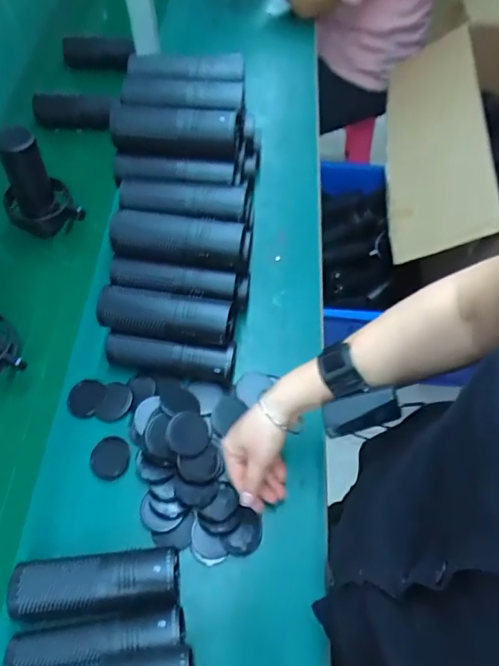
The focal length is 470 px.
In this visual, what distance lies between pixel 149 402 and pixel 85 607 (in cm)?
21.9

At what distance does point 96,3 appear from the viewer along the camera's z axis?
42.40 inches

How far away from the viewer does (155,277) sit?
60.4 cm

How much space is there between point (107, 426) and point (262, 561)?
0.817ft

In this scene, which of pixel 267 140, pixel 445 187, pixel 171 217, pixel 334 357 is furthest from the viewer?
pixel 445 187

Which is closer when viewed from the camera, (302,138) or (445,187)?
(302,138)

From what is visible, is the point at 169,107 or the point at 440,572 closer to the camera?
the point at 440,572

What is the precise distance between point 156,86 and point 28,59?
2.890 feet

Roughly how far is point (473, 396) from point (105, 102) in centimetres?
87.8

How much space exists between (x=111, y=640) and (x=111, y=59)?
1.224m

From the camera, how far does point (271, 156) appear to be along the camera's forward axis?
842 millimetres

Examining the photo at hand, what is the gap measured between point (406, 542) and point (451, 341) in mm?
200

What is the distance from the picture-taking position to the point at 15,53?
1.279m

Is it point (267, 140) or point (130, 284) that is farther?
point (267, 140)

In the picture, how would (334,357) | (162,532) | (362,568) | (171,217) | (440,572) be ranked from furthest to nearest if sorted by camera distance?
(171,217)
(162,532)
(334,357)
(362,568)
(440,572)

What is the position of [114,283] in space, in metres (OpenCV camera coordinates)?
(-0.173, -0.063, 0.605)

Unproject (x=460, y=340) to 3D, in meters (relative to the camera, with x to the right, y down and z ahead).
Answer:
(0.184, 0.006, 0.412)

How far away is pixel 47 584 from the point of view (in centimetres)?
47.5

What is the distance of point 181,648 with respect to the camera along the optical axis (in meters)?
0.424

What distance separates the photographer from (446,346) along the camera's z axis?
419 mm

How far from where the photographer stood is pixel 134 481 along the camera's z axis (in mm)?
559

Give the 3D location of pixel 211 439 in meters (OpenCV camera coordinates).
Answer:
(-0.047, 0.132, 0.585)

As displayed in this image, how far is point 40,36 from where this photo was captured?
121.1cm
